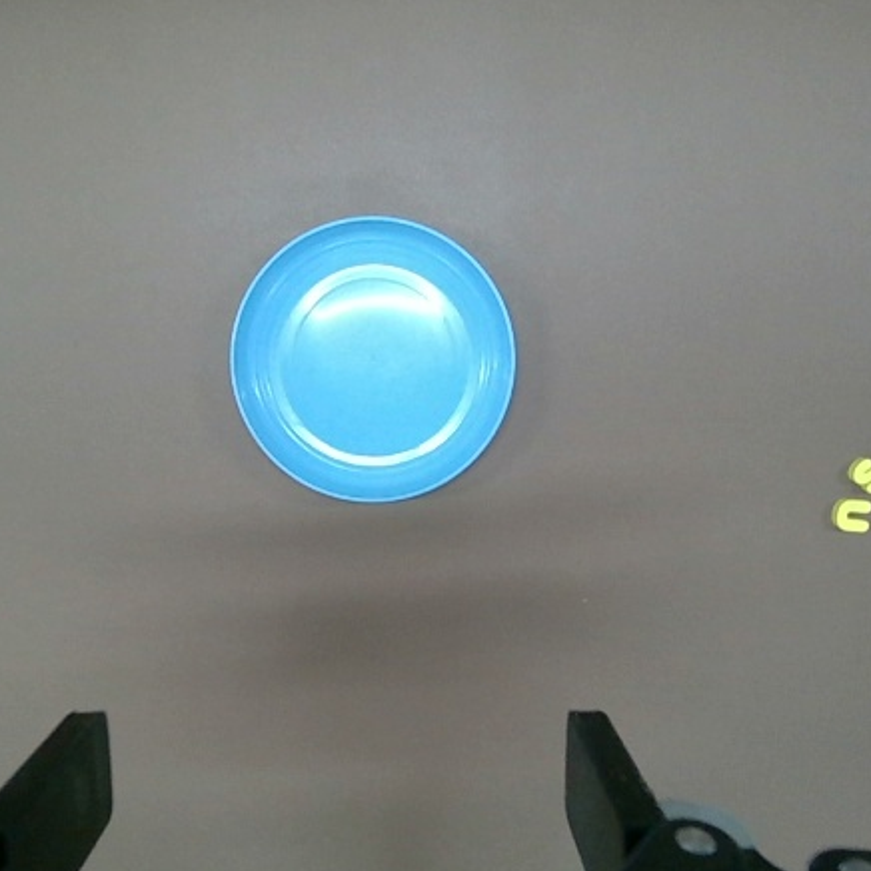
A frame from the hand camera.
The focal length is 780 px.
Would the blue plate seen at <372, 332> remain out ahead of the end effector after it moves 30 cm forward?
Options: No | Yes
Yes
